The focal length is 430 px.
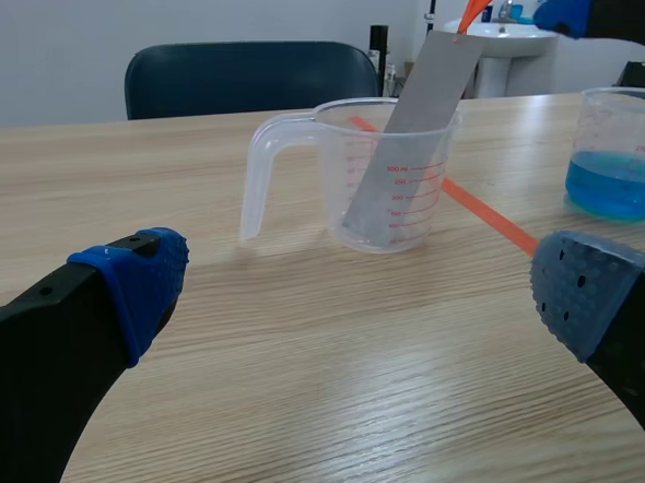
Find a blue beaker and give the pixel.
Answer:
(624,153)

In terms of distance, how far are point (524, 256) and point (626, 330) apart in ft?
0.755

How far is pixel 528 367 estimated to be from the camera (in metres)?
0.207

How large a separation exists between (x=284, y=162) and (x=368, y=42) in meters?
1.608

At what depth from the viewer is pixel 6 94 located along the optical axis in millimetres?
1311

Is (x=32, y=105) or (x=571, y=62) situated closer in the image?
(x=32, y=105)

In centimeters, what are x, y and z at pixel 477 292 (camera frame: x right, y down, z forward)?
(9.4, 3.1, 26.0)

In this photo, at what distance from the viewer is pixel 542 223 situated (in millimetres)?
340

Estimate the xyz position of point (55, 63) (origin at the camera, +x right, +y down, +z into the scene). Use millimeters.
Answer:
(-825, -549, 1323)

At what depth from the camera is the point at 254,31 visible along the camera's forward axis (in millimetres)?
1531

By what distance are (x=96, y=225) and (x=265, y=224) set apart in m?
0.129

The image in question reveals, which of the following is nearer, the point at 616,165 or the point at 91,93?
the point at 616,165

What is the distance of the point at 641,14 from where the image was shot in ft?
0.872

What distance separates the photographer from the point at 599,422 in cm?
18.0

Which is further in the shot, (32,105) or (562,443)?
(32,105)

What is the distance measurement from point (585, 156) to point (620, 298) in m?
0.316

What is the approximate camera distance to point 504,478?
15.8cm

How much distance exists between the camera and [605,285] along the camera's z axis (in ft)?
0.280
